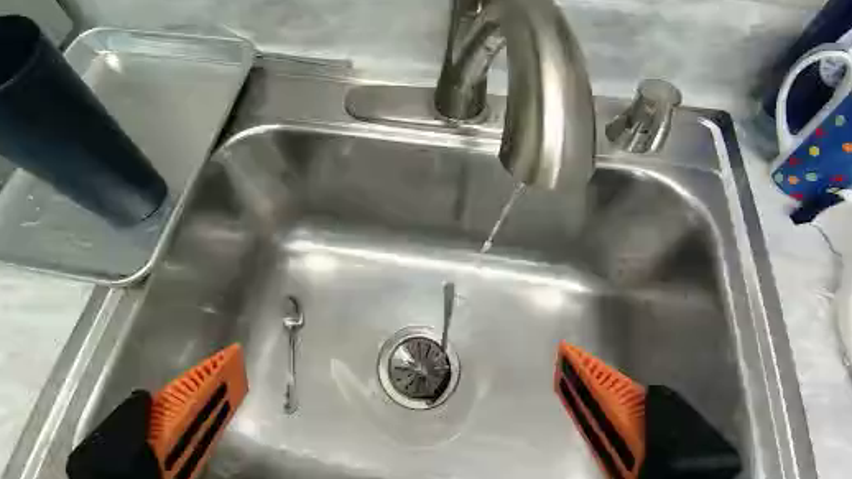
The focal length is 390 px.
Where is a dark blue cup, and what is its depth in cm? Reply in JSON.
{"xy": [63, 124], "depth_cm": 28.5}
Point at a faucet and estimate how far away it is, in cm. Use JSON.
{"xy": [546, 99], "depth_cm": 20.1}
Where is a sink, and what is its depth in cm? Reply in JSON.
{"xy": [513, 463], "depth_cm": 49.1}
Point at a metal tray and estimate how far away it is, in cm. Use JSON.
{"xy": [20, 208], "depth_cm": 40.4}
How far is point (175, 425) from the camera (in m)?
0.127
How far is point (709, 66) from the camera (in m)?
0.429
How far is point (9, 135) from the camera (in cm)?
26.6
